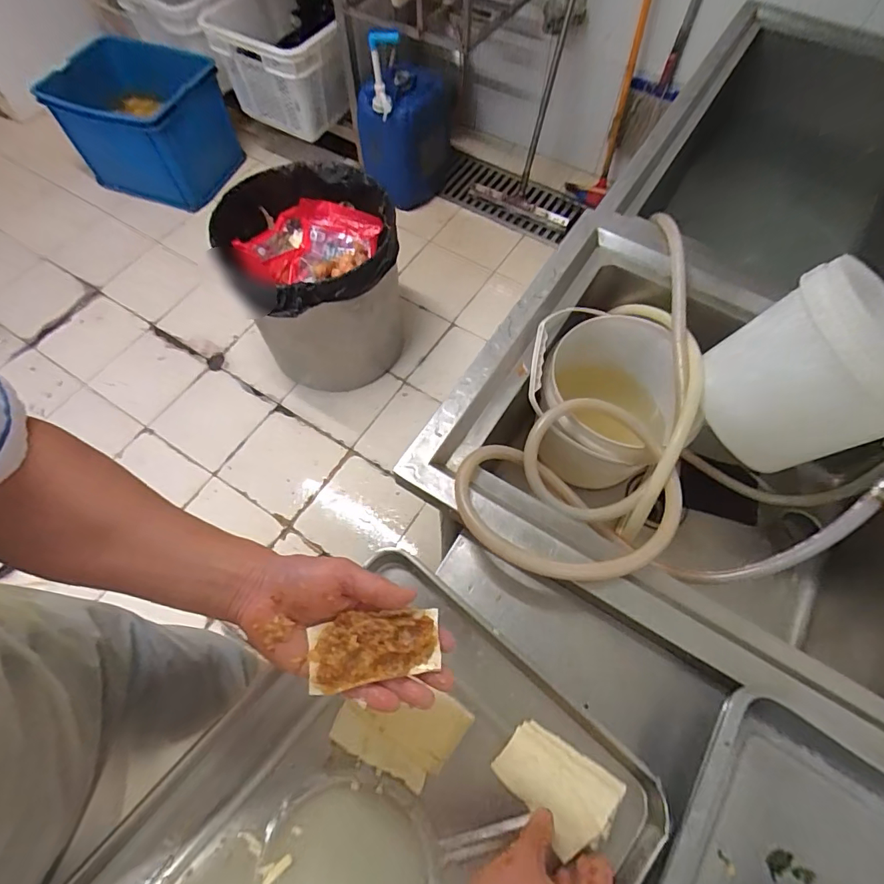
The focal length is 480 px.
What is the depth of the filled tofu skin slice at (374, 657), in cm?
41.1
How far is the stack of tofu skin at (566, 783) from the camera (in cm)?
50.0
